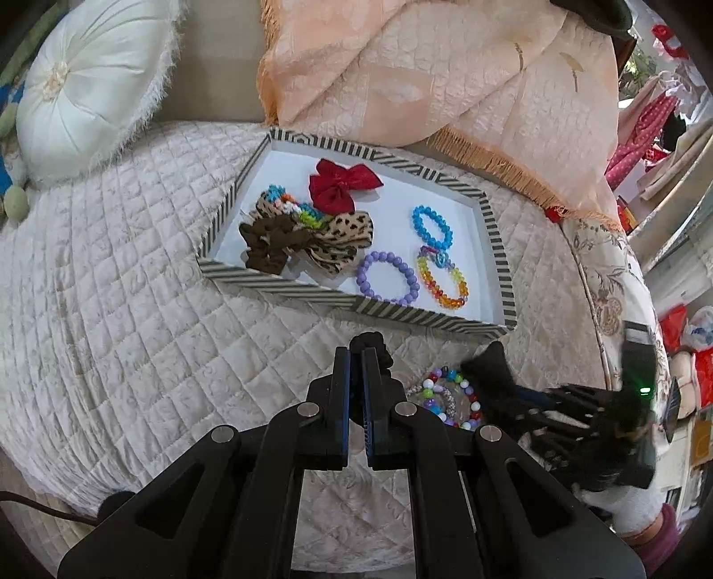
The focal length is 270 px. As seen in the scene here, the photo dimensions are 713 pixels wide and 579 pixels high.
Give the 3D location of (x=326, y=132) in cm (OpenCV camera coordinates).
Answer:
(-4.2, -25.6, 38.5)

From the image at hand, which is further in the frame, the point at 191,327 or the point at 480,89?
the point at 480,89

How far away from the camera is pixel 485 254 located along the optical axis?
1.118 ft

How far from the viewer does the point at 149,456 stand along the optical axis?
0.15m

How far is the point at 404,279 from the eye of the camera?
290mm

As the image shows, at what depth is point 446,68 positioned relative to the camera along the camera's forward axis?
29.2cm

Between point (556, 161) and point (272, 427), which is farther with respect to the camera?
point (556, 161)

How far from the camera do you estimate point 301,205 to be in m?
0.29

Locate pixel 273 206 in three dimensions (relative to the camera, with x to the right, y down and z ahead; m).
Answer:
(-0.080, -0.086, 0.261)

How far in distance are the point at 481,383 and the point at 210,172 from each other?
15.89 inches

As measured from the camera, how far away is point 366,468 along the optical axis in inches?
7.55

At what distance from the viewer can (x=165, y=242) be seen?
0.24 meters

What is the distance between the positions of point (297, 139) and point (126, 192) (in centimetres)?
25.1

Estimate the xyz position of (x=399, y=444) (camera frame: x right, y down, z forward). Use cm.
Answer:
(1.3, 4.2, 6.7)

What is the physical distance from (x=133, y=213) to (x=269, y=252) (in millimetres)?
204

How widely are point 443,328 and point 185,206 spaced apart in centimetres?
32.2

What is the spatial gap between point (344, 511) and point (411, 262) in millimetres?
261

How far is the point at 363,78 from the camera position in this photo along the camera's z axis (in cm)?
32.7

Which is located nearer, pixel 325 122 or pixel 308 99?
pixel 308 99

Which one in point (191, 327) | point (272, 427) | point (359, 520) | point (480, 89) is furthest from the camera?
point (480, 89)

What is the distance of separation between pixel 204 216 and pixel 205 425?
219 mm

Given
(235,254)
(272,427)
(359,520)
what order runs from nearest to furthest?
(272,427)
(359,520)
(235,254)

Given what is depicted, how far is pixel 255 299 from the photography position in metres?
0.24
